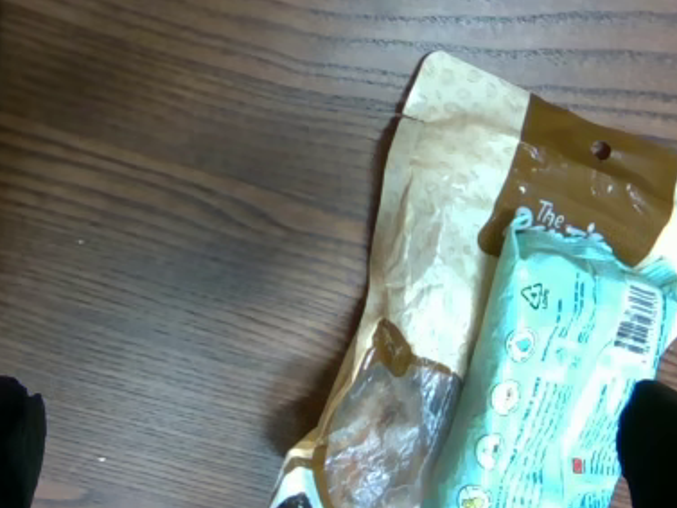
> Seen from the wrist camera, should the robot steer its gripper right or left to retreat from the teal packet at (579, 320)?
A. right
B. left
B. left
> If you read the photo like a line of Hebrew text, does the teal packet at (579, 320) come after or before the middle?
A. before
B. after
A. before
> If the hand sits mid-frame, which side of it, left or right, has less room to spare because of the printed barcode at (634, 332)?
A. left
B. right
B. right
> If the robot's leftward approach in the camera view was meant to end in line with the printed barcode, which error did it make, stopped short or overshot?
A. stopped short
B. overshot
B. overshot
